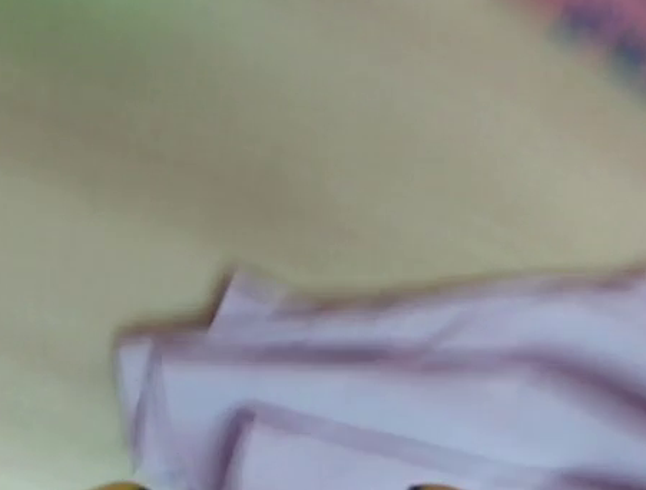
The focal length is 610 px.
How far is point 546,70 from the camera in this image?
14.47 inches

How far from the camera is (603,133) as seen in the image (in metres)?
0.377

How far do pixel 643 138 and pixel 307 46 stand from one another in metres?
0.263

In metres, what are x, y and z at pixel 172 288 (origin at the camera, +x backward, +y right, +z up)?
(-0.266, -0.067, -0.020)

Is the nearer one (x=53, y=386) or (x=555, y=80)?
(x=53, y=386)

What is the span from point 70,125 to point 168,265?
0.267 ft

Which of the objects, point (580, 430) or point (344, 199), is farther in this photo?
point (580, 430)

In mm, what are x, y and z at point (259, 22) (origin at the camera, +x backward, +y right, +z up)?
(-303, -32, 118)

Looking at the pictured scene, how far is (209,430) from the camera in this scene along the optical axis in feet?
0.854

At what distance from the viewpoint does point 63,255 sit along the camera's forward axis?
251 mm

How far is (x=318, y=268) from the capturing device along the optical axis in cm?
29.1

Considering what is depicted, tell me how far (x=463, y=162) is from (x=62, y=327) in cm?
22.6

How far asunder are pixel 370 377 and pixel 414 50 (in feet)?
0.602

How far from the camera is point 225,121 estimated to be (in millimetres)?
288

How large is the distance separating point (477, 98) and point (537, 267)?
0.345 feet

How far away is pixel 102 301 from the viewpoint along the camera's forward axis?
0.834 feet

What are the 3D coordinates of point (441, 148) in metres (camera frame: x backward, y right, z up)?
(-0.327, 0.066, 0.053)

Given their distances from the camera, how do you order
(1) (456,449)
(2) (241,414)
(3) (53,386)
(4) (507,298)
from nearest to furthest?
1. (3) (53,386)
2. (2) (241,414)
3. (1) (456,449)
4. (4) (507,298)

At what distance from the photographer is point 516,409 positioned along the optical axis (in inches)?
12.44

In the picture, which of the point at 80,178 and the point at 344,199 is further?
the point at 344,199

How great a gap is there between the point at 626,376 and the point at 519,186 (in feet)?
0.482

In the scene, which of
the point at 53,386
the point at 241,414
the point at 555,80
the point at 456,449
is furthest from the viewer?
the point at 555,80

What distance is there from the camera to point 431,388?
0.300 meters
